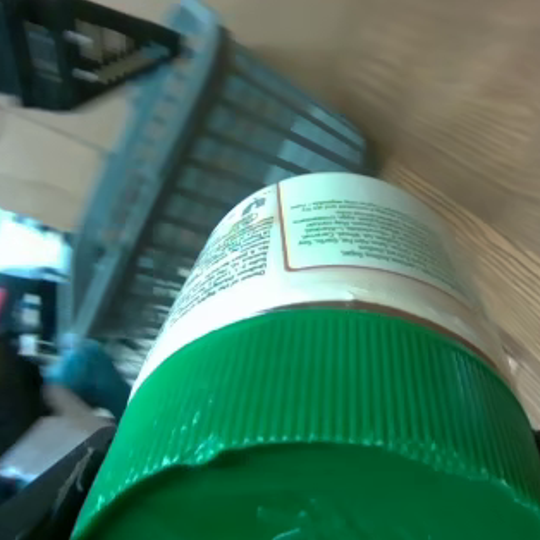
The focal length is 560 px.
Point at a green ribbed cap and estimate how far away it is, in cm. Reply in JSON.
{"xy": [324, 447], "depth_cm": 6.0}
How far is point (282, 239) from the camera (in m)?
0.094
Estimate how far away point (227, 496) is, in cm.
6.3
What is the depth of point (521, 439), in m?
0.075
